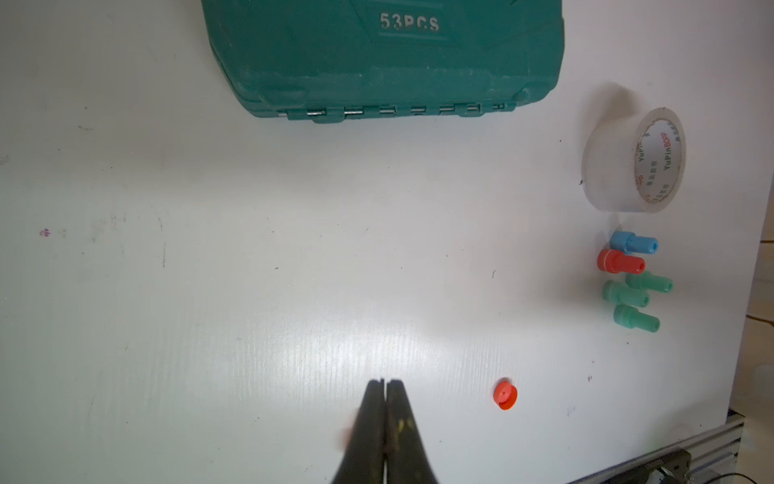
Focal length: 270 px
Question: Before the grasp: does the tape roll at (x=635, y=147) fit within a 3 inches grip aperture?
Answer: no

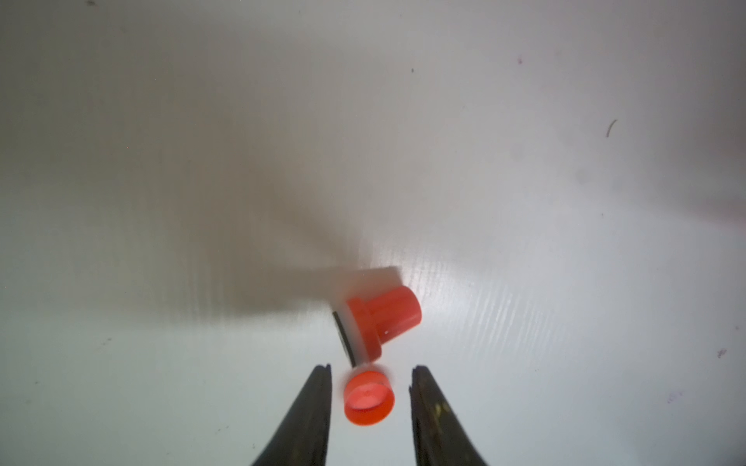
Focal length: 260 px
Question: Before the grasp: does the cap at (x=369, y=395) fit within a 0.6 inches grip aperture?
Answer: no

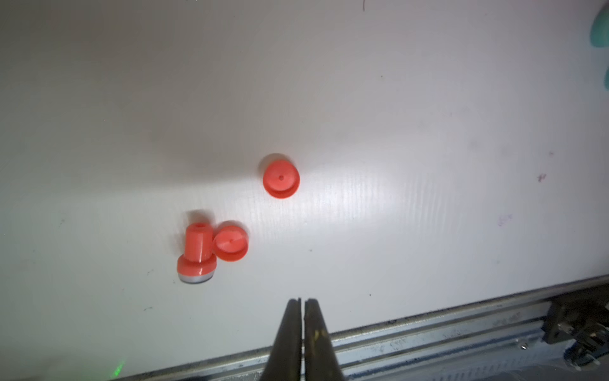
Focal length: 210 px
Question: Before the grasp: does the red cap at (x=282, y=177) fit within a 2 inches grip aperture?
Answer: yes

